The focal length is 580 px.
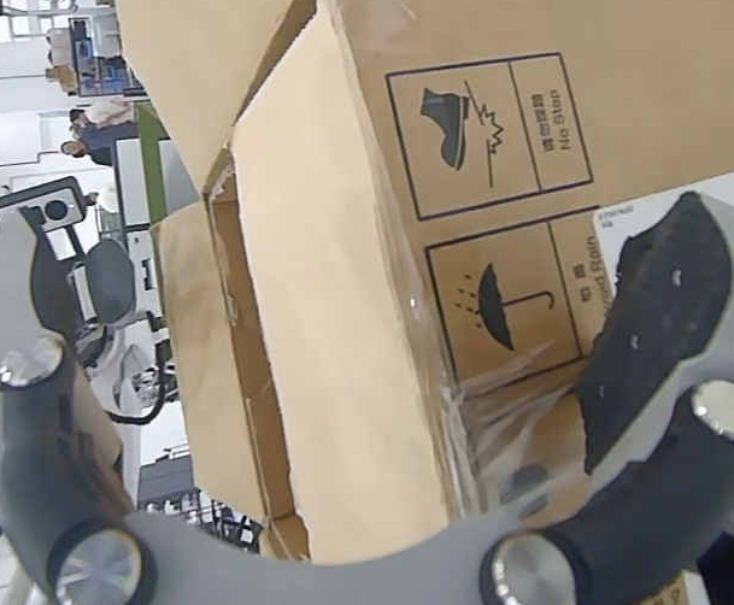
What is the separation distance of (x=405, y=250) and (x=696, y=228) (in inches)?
2.23

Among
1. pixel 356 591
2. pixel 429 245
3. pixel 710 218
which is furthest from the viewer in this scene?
pixel 429 245

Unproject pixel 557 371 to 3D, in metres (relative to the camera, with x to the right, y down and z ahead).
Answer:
(0.042, 0.016, 0.137)

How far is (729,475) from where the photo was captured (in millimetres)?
69

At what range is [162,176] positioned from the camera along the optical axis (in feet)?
5.885

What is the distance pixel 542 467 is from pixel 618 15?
11.3 centimetres

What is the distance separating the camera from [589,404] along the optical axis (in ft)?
0.322

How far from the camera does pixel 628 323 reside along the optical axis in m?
0.092

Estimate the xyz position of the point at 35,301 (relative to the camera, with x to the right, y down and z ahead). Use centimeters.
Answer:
(-5.5, 0.0, 9.4)

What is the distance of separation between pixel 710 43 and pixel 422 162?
9.6 cm

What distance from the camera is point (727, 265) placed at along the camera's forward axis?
0.078 m

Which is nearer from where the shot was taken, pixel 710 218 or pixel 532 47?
pixel 710 218

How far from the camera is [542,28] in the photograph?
5.27 inches

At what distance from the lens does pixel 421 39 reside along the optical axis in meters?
0.125

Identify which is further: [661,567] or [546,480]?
[546,480]

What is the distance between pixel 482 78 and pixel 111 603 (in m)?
0.119

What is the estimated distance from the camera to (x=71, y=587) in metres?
0.060

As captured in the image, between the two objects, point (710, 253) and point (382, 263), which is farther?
point (382, 263)

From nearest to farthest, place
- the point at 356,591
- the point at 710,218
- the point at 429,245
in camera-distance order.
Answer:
the point at 356,591 → the point at 710,218 → the point at 429,245

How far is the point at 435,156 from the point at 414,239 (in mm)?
20

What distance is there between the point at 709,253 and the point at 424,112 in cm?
6.7

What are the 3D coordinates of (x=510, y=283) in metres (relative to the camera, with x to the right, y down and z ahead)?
(0.031, -0.004, 0.133)

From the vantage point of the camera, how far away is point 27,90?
5439 mm
